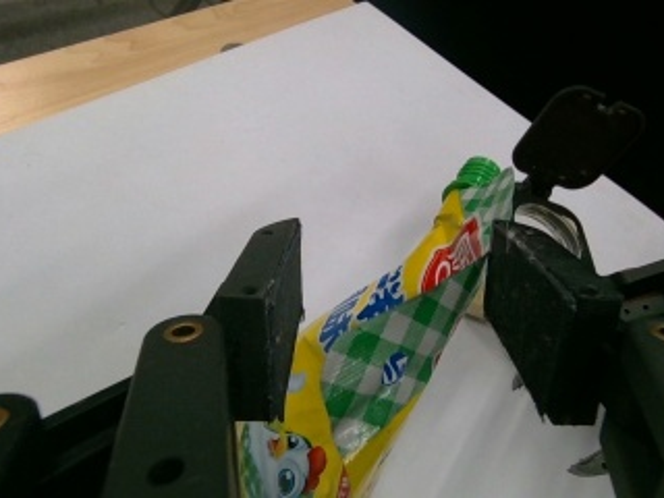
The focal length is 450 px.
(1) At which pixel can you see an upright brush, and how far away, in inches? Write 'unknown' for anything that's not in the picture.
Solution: unknown
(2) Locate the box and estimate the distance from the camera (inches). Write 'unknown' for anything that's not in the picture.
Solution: unknown
(3) Where in the image do you see an open black-lidded jar, and how far from the camera (in inches)? Write 'unknown' for anything that's not in the picture.
Solution: (575, 133), 12.3 inches
